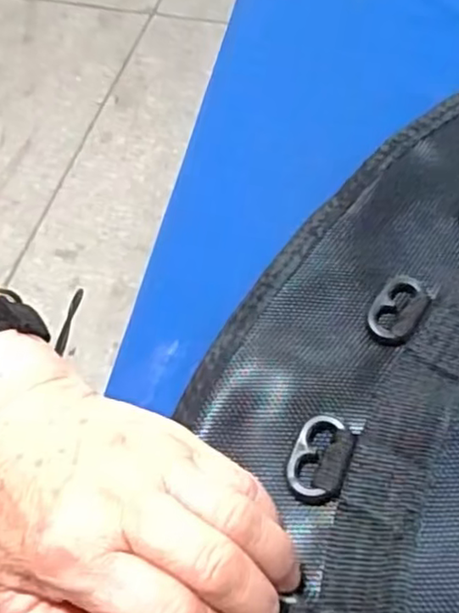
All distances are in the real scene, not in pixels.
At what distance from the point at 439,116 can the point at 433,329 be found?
6.04 inches

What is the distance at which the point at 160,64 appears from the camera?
62.13 inches

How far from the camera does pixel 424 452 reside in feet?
0.99

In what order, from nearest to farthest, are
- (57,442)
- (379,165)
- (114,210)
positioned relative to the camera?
(57,442) < (379,165) < (114,210)

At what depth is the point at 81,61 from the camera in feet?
5.19

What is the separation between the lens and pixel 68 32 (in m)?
1.64

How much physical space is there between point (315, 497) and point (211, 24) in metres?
1.58

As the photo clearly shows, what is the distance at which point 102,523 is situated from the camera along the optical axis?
24.4 cm

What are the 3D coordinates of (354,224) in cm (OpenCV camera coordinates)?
(7.2, -4.7, 36.2)

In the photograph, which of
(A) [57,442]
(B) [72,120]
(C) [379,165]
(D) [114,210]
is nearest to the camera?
(A) [57,442]

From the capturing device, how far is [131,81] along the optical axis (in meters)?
1.56

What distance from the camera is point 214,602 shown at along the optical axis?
0.779 feet

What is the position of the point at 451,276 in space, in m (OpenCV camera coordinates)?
(0.122, -0.017, 0.343)

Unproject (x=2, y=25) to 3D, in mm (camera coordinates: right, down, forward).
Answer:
(-585, -737, 1702)

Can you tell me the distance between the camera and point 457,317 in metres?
0.33

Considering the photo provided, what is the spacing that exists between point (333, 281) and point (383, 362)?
5.3 centimetres

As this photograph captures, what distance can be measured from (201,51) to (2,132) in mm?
511

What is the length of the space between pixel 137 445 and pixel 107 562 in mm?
46

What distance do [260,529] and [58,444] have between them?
90 mm

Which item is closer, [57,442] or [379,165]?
[57,442]

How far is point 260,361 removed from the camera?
1.091ft

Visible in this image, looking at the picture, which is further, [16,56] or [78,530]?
[16,56]
